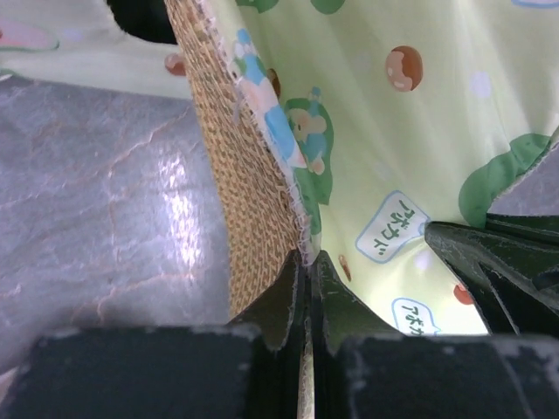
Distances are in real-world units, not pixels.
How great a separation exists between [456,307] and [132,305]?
216mm

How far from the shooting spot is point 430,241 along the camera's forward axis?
166mm

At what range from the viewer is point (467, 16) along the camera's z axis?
132 mm

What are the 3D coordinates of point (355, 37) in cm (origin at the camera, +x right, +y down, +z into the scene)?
(3.2, -7.2, 15.5)

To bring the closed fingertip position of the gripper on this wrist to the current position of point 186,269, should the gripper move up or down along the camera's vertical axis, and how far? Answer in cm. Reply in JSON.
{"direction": "down", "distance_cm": 2.4}

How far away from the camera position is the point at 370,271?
0.186 metres

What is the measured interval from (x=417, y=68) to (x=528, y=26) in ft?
0.131

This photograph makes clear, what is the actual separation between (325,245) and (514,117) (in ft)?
0.300

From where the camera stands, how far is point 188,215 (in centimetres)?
26.6

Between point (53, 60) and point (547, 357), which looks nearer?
point (547, 357)

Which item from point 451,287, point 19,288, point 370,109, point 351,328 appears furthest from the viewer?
point 19,288

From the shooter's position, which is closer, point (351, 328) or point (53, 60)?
point (351, 328)

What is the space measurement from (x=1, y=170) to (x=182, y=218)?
0.111 metres

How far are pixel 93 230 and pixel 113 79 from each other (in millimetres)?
99

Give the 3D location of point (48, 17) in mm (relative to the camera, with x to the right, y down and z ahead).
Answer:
(-124, -104, 214)

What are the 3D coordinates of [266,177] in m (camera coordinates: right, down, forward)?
(-0.004, -0.012, 0.140)

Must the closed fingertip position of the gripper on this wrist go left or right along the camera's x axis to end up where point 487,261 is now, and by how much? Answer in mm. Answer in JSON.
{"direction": "right", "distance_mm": 59}

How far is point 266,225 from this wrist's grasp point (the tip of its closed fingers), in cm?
2.6

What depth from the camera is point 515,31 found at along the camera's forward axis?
0.417 ft

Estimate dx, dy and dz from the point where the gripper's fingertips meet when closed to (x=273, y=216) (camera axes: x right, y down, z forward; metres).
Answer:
(-0.014, -0.016, 0.004)

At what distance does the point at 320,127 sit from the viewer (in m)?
0.173

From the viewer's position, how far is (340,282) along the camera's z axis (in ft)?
0.345

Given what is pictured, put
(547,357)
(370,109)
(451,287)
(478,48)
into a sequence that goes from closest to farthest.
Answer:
(547,357) → (478,48) → (370,109) → (451,287)

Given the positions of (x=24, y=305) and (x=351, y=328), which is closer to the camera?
(x=351, y=328)

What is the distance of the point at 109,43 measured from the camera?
223 mm

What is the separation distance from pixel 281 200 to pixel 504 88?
9.3cm

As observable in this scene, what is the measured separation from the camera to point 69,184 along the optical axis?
0.255m
